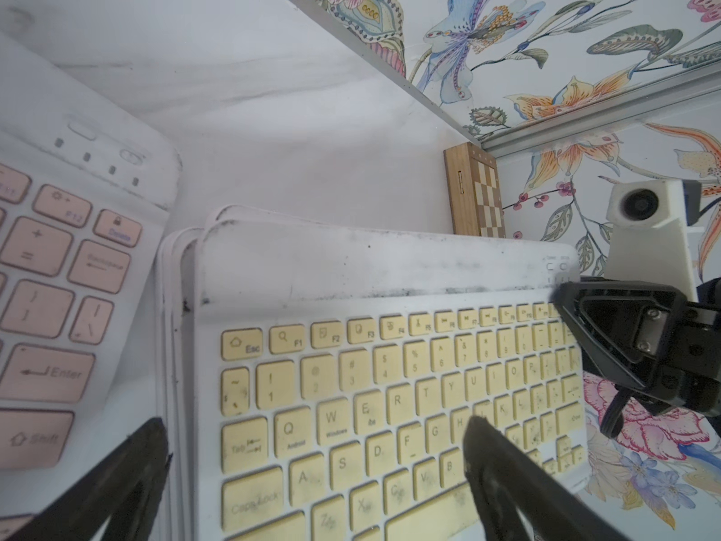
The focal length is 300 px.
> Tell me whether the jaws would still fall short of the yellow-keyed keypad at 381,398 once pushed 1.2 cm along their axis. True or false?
True
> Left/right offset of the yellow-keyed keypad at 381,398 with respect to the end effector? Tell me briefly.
For the yellow-keyed keypad at 381,398: 2.7 cm right.
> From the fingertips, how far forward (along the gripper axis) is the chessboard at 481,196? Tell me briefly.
29.9 cm.
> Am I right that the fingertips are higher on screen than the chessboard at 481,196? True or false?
False.
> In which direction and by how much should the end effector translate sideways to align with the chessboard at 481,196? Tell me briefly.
Something like 19.8 cm right.
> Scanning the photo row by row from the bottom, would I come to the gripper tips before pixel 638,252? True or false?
True.
